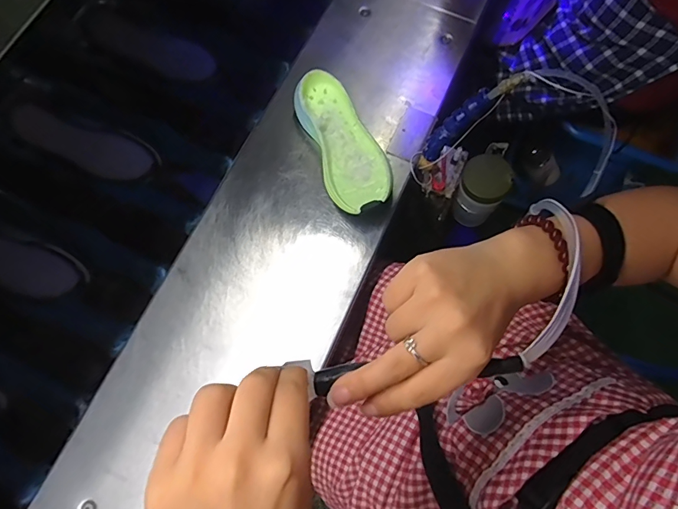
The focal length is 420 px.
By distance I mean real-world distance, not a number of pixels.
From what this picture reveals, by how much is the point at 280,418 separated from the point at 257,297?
0.366m

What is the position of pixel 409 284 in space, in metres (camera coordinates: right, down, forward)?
(0.042, 0.018, 0.245)

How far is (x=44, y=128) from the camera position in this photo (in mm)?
653

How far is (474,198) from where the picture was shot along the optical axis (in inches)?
24.42

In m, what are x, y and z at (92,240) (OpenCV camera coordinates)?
(-0.351, -0.020, 0.642)

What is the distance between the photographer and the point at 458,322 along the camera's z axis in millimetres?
221

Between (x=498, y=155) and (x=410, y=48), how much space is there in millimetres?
225

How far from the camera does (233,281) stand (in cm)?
56.4

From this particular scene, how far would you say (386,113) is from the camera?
0.632 metres

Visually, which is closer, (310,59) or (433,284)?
(433,284)

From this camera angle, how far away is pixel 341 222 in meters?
0.573

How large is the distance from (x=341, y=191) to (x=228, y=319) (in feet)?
0.719

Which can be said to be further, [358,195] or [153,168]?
[153,168]

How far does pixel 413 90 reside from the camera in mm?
640

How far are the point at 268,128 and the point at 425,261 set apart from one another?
46.0cm

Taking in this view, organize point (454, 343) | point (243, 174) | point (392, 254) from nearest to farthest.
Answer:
point (454, 343) → point (243, 174) → point (392, 254)

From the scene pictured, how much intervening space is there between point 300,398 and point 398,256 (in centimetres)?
58.4

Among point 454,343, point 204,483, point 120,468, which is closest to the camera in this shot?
point 204,483

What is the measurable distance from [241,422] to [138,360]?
40.7 centimetres

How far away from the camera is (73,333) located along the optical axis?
2.031 feet

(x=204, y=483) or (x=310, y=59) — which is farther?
(x=310, y=59)

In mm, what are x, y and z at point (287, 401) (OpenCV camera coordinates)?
(-24, 70, 206)

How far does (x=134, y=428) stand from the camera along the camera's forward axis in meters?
0.524
